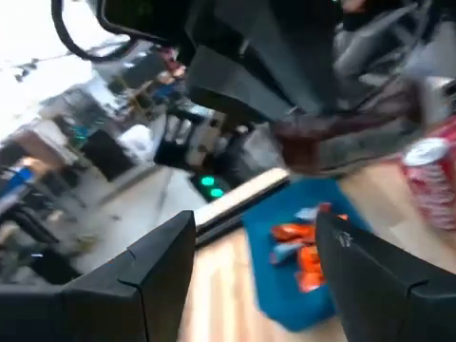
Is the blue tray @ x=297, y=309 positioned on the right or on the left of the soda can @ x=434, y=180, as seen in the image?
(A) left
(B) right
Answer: A
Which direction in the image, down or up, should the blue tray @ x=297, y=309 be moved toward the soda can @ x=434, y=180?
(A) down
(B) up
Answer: B
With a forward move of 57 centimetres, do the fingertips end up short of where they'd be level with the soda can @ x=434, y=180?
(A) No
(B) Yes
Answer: A
